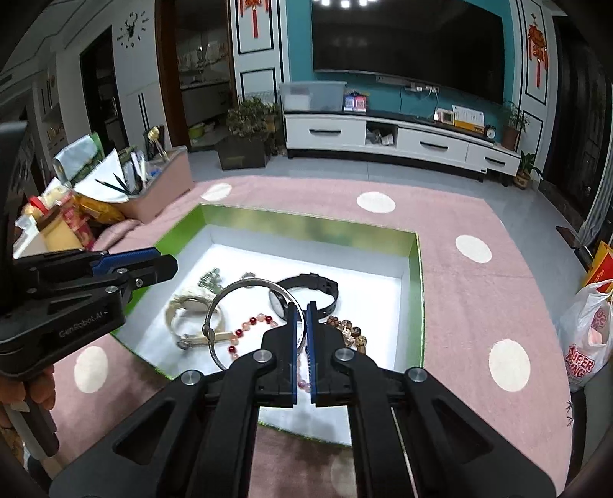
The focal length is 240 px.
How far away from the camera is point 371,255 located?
261 mm

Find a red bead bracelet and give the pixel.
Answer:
(248,324)

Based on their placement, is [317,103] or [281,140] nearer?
[317,103]

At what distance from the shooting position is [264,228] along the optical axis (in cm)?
28.5

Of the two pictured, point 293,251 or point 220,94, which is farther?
point 220,94

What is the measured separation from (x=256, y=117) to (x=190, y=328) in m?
1.865

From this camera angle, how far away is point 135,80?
160.9cm

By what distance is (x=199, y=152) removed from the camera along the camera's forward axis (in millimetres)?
2231

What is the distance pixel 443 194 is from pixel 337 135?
1.357 meters

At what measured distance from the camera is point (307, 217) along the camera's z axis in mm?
256

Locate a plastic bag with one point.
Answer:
(586, 337)

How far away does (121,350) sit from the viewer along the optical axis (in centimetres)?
20.0

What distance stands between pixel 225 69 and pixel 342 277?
4.080 m

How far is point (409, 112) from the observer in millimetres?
1581

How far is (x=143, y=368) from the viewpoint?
188 mm

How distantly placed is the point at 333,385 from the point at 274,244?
23.9 cm

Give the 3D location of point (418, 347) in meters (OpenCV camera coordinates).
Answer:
(0.080, 0.068, 0.139)

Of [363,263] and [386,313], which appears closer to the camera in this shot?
[386,313]

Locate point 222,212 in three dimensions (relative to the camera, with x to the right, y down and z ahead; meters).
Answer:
(-0.104, -0.047, 0.290)

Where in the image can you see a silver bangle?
[215, 310]
